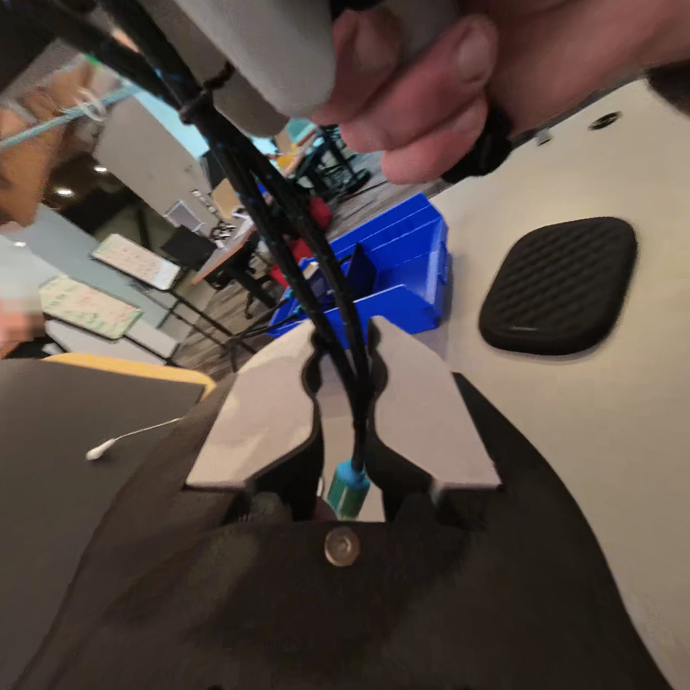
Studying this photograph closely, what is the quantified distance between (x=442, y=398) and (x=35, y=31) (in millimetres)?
131

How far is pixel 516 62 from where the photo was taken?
10.3 cm

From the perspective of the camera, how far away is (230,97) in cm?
9.2

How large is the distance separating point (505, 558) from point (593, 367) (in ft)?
0.961

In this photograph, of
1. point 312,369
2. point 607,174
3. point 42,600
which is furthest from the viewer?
point 607,174

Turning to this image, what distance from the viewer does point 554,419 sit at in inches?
10.13

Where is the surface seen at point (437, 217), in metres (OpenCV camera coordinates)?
(0.151, -0.209, 0.474)

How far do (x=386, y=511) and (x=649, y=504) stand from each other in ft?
0.654

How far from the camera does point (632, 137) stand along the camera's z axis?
385mm

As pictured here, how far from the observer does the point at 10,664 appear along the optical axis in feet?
0.655

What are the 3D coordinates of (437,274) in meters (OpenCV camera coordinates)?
(0.126, -0.096, 0.396)

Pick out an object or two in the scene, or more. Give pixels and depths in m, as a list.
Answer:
- pale table [618, 460]: 0.217 m

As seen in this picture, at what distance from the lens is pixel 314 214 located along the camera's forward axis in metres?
3.281

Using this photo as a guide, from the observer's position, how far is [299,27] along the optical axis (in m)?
0.063

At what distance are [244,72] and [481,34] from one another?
69 mm

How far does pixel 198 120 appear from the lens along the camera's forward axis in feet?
0.240

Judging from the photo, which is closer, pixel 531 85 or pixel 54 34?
pixel 54 34

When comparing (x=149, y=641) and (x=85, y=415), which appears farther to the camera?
(x=85, y=415)
